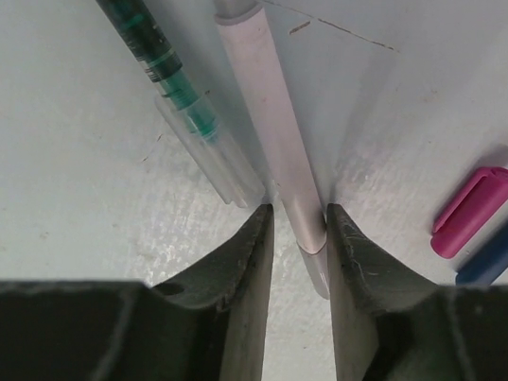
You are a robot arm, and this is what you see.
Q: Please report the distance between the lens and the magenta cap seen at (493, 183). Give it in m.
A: 0.144 metres
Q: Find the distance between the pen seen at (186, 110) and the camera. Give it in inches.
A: 4.6 inches
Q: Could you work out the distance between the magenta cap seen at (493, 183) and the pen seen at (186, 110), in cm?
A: 10.7 centimetres
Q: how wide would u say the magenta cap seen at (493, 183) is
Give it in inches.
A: 0.6 inches
